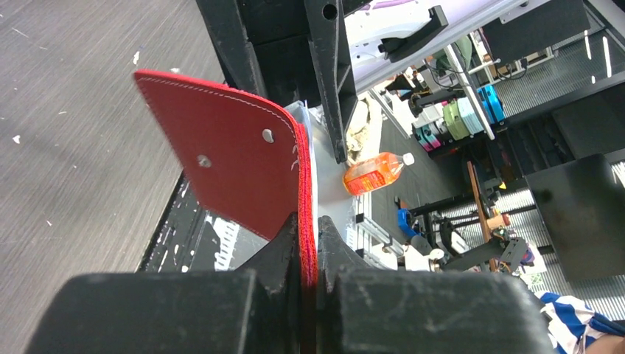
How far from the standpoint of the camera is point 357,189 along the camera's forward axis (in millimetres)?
924

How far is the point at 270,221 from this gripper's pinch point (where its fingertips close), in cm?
3.5

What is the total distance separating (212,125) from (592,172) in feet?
15.225

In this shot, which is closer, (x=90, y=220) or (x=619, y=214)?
(x=90, y=220)

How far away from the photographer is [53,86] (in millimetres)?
420

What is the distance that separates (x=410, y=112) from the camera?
5.231ft

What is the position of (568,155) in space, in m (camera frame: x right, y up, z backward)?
(3.361, 0.312, -4.126)

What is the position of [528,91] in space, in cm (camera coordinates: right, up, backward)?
(306.0, 124.7, -446.8)

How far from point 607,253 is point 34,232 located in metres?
4.149

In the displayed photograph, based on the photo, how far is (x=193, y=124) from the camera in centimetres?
15.7

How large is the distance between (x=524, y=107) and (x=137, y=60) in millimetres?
5175

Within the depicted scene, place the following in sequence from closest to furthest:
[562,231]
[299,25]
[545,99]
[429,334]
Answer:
1. [429,334]
2. [299,25]
3. [562,231]
4. [545,99]

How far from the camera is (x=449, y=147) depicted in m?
4.905

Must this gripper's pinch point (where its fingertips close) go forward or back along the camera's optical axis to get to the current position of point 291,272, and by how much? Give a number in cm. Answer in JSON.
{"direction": "back", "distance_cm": 7.0}

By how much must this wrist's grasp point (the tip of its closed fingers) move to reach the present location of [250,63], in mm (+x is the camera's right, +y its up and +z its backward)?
(-31, 81, -25)

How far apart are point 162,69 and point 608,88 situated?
5.284 m

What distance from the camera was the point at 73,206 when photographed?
392 mm

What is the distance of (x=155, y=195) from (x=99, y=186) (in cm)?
7.7

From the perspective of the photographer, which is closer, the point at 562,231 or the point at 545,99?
the point at 562,231

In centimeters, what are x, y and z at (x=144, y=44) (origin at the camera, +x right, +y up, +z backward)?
(-29.8, 23.8, -55.9)

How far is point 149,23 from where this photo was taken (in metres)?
0.585

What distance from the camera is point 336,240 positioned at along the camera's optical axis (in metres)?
0.103

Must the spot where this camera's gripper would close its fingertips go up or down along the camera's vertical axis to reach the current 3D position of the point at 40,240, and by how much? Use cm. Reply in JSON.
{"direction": "down", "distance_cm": 5.1}

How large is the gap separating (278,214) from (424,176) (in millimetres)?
4942

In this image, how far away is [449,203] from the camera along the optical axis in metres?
3.685

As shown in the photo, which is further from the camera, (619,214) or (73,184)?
(619,214)

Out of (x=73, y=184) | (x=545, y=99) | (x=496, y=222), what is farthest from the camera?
(x=545, y=99)
